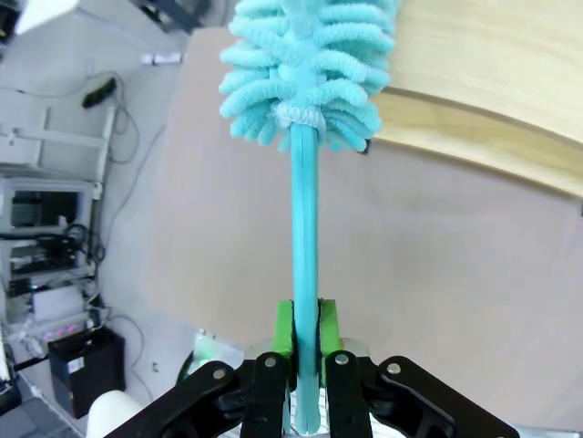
(1) depth from camera for pixel (172, 122)
A. 267 mm
B. 407 mm
C. 623 mm
Solution: C
(2) Please determine how far apart pixel (194, 287) and the teal duster at (305, 74) are.
A. 390 mm
B. 583 mm
Solution: B
(3) Is the teal duster at (305, 74) nearer the camera than pixel (96, 339), or is it the reverse?
A. the teal duster at (305, 74)
B. pixel (96, 339)
Solution: A
(4) Who's closer to the camera, pixel (533, 345) or pixel (141, 360)?
A. pixel (141, 360)
B. pixel (533, 345)
Solution: B
(5) What's the depth of pixel (194, 287) in this frame?
A. 404 mm
B. 630 mm
Solution: B
(6) Range to pixel (442, 378)?
A. 107 mm
B. 229 mm
C. 490 mm
Solution: C
(7) So how far away from us is pixel (482, 176) in this picture?
A. 457 mm
B. 1731 mm
C. 889 mm
Solution: A
